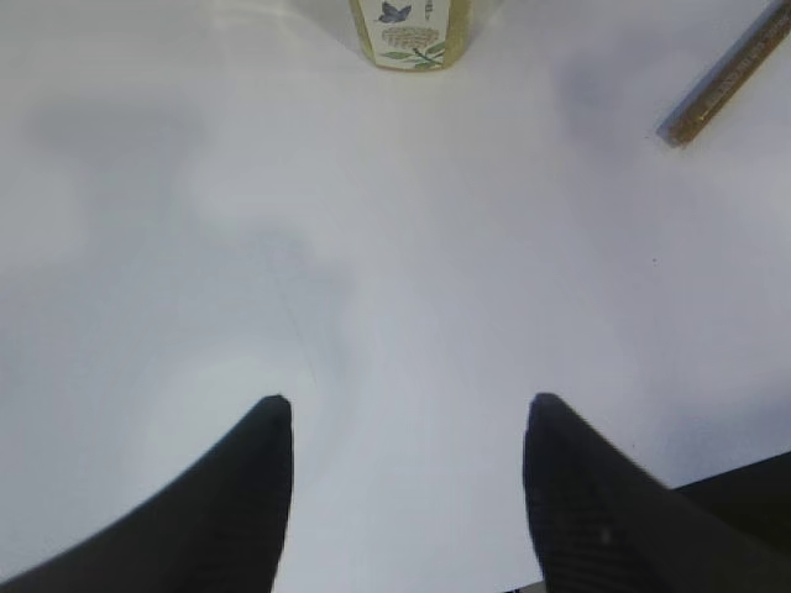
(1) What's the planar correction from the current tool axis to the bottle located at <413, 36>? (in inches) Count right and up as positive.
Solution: 0.2, 3.0
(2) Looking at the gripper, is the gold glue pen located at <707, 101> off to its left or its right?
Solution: right
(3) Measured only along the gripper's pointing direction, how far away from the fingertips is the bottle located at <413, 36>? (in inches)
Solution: 8.8
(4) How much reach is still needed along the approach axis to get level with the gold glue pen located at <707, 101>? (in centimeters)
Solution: 24.6
